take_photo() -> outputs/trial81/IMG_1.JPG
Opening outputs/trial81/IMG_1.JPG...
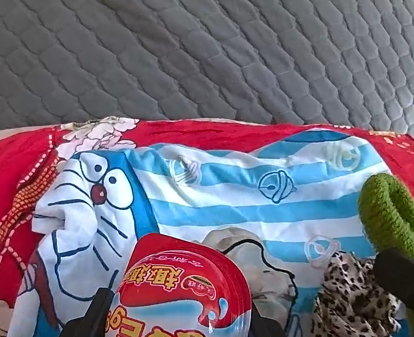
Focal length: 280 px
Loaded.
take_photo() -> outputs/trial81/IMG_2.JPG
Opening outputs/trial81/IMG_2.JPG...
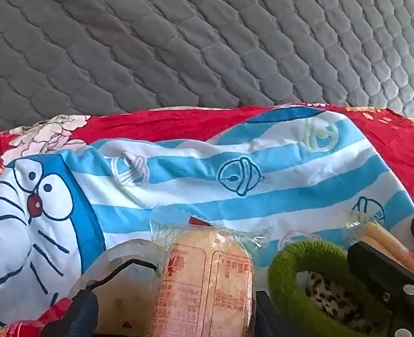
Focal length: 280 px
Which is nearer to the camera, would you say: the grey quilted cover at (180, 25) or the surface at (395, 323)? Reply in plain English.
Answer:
Looks like the surface at (395, 323).
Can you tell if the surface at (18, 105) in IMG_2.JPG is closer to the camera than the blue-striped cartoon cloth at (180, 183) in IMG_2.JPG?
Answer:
No.
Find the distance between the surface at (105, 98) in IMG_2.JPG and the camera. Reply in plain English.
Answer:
The camera is 0.398 m from the surface at (105, 98) in IMG_2.JPG.
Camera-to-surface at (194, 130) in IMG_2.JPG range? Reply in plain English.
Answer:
Looks like 0.309 m.
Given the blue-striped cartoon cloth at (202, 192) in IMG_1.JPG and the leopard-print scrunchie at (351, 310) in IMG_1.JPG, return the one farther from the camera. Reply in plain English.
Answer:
The blue-striped cartoon cloth is further.
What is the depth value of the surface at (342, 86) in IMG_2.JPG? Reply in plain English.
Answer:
Estimated at 0.488 m.
